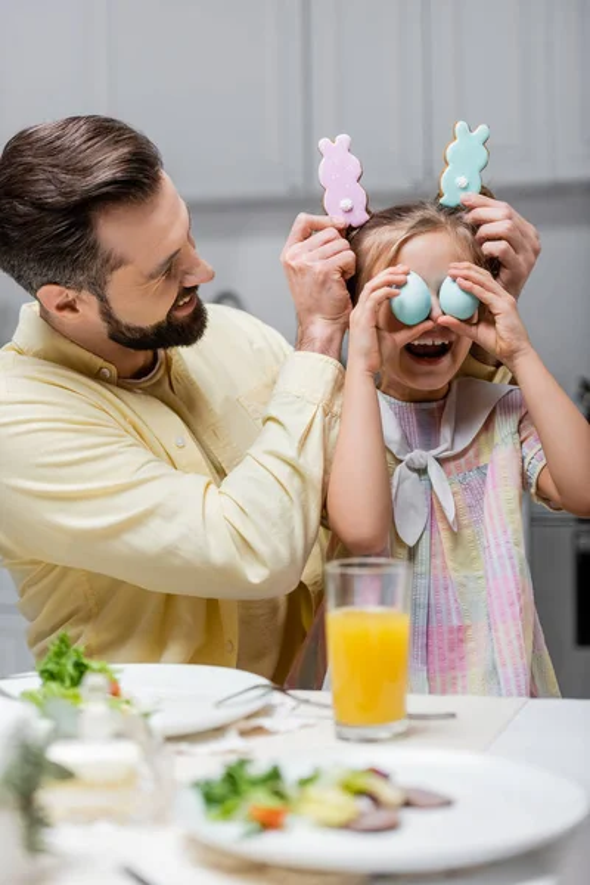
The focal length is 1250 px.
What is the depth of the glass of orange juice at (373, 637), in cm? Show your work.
Edge pixels: (367, 557), (367, 740)
Physical size ≈ 14.7 cm
Apparent size = 740 − 557 = 183 px
Distance from the camera = focal length × physical size / apparent size = 1250 × 14.7 / 183 = 100.4 cm
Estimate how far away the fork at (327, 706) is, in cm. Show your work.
Edge pixels: (225, 695), (456, 715)
Physical size ≈ 21.0 cm
Apparent size = √((456 − 225)² + (715 − 695)²) = 232 px
Distance from the camera = focal length × physical size / apparent size = 1250 × 21.0 / 232 = 113.1 cm
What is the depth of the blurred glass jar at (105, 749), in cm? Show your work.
Edge pixels: (95, 673), (95, 821)
Physical size ≈ 9.4 cm
Apparent size = 821 − 673 = 148 px
Distance from the camera = focal length × physical size / apparent size = 1250 × 9.4 / 148 = 79.4 cm
